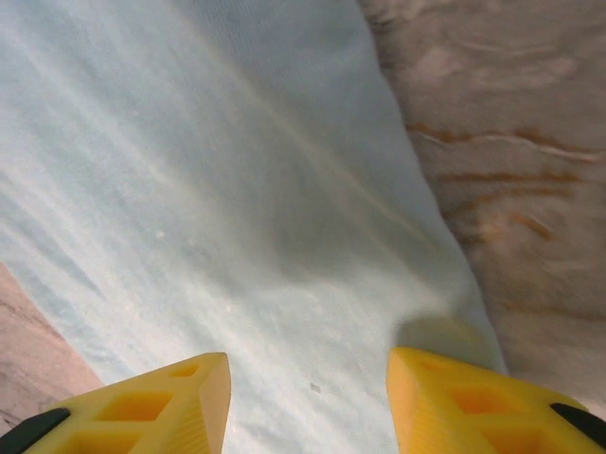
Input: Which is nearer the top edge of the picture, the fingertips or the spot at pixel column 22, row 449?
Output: the fingertips
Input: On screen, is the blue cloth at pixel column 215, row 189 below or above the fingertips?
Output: above
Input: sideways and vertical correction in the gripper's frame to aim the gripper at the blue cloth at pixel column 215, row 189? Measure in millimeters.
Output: 25 millimeters left, 39 millimeters up
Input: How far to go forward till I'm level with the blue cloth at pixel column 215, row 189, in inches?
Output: around 1.0 inches
